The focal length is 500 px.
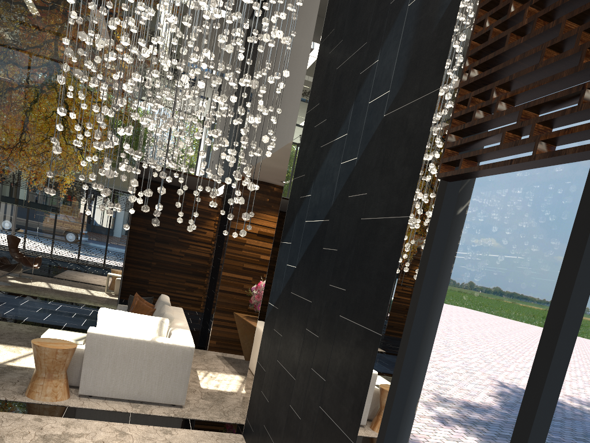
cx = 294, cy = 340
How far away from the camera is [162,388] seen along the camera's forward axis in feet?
16.5

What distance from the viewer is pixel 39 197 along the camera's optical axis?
738 centimetres

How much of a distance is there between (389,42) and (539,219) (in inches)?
72.8

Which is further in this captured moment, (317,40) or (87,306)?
(87,306)

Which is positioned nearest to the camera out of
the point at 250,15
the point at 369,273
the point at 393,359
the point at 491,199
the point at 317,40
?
the point at 491,199

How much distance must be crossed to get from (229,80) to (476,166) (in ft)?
4.78

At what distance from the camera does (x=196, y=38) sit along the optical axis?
2851 millimetres

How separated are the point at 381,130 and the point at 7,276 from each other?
7695mm

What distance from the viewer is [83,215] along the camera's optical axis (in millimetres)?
8419

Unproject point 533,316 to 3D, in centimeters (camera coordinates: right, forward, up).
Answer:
(70, 145, 7)

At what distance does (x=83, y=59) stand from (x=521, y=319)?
7.86 meters

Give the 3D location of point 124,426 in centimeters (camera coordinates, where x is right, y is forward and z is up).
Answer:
(-151, 439, -75)

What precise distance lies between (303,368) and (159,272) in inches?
362

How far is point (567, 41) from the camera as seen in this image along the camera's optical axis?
1.36 metres

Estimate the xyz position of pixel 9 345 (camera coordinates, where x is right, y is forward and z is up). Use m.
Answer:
(-3.49, 6.07, -0.06)

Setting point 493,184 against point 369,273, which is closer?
point 493,184

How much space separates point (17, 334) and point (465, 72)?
6.55 m

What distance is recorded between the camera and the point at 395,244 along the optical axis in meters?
2.35

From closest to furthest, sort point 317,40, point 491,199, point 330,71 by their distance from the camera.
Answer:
point 491,199, point 330,71, point 317,40

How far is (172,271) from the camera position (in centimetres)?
1182

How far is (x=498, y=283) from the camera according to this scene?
1.61m

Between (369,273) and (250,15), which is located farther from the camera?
(250,15)

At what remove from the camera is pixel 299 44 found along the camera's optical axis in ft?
16.3
